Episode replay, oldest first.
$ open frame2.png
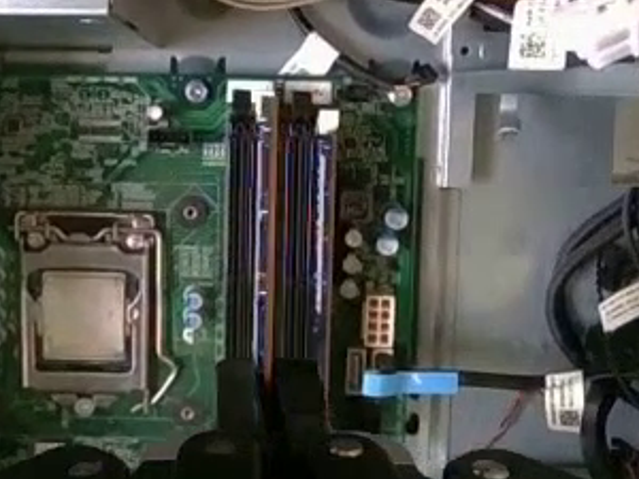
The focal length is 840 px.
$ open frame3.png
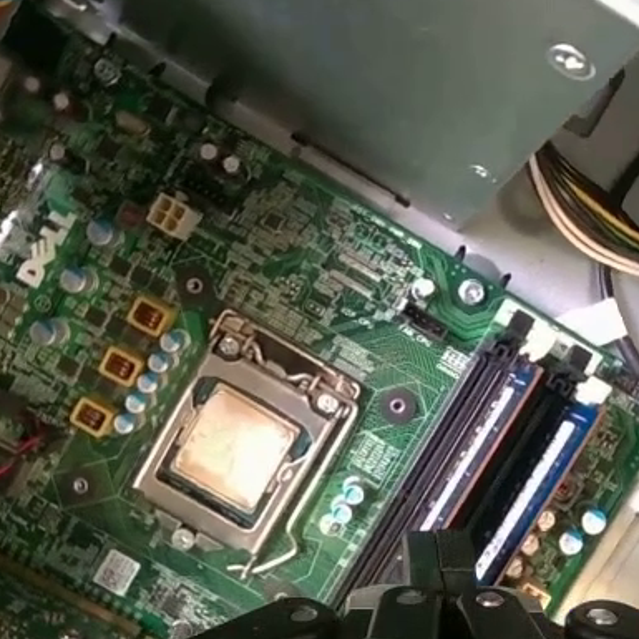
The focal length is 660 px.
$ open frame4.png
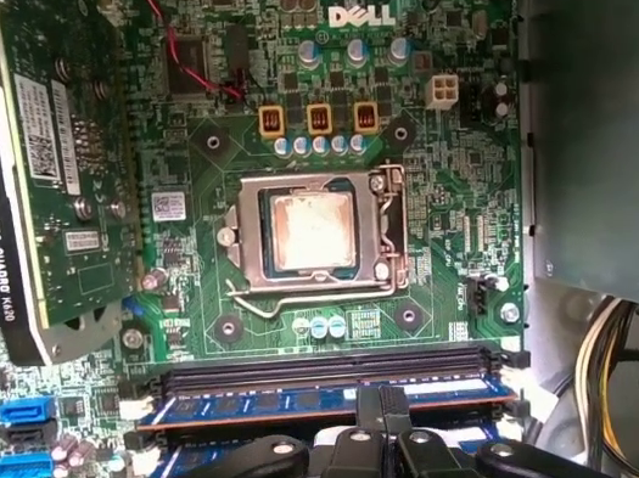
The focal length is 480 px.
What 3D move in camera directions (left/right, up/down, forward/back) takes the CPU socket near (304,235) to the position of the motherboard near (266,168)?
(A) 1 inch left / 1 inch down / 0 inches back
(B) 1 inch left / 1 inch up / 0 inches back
(B)
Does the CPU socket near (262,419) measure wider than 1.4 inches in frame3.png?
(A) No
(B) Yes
(B)
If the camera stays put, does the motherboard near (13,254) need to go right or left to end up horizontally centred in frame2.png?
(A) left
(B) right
(B)
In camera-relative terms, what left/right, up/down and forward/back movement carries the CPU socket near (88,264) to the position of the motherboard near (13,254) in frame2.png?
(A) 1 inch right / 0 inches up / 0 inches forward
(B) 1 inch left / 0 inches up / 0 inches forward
(B)
